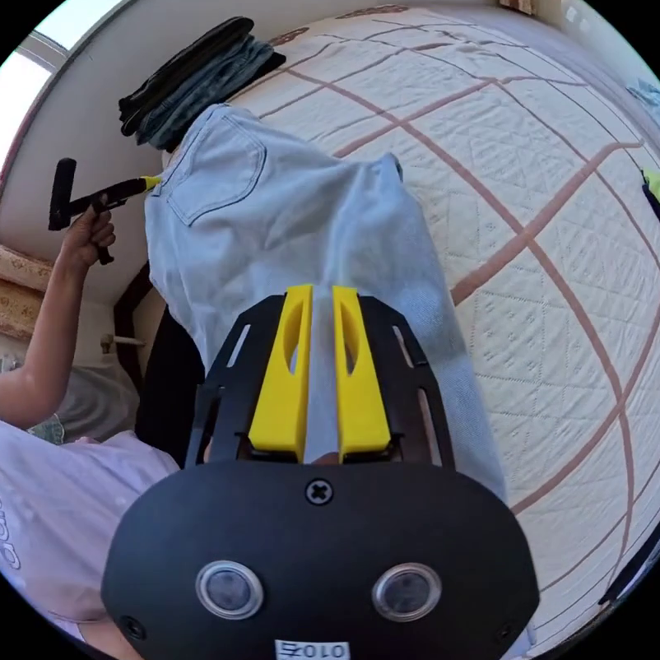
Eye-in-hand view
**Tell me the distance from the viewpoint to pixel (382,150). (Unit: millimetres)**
197 mm.

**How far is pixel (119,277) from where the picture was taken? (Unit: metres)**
1.046 m.

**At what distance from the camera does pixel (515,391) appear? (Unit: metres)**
0.139 m.

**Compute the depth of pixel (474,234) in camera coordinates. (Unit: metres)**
0.162 m.

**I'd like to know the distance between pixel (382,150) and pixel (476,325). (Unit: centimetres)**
19.9 cm.

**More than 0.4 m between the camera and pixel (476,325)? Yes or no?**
No.

